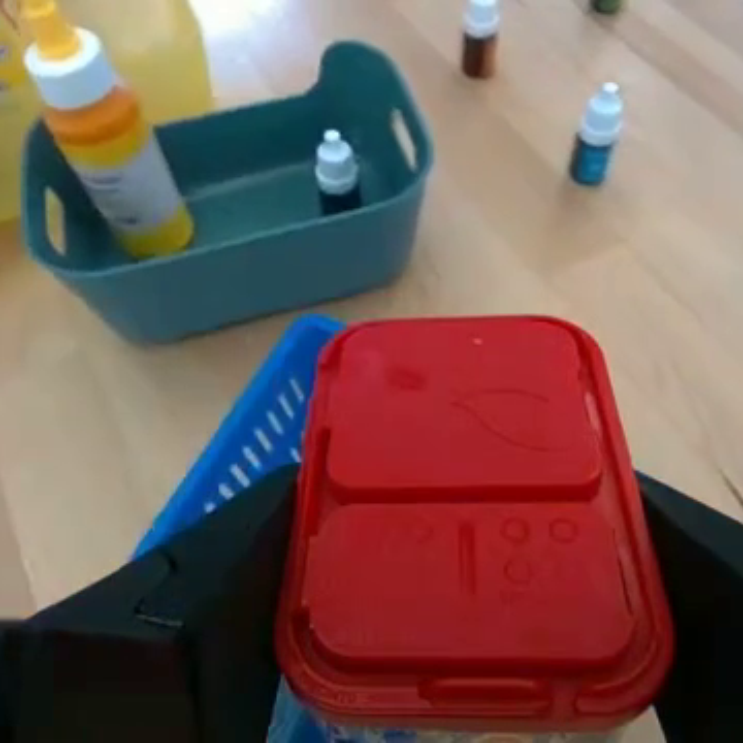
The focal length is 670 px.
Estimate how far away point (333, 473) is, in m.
0.092
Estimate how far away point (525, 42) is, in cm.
38.1
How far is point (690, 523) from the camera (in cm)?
8.3
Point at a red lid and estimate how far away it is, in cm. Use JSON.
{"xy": [473, 611], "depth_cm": 7.7}
